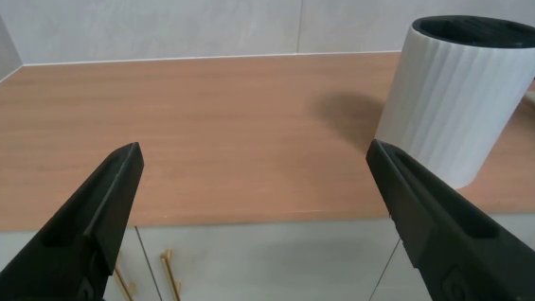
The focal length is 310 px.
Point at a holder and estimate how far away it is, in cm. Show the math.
Pixel: (453, 95)
Edges: (402, 52), (510, 117)
Size in the image = √((510 - 402)² + (117 - 52)²) = 126 px
Physical size ≈ 15.0 cm
Distance from the camera = focal length × physical size / size in the image = 310 × 15.0 / 126 = 36.9 cm
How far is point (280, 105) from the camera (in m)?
0.643
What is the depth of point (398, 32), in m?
0.873
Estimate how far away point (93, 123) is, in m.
0.598
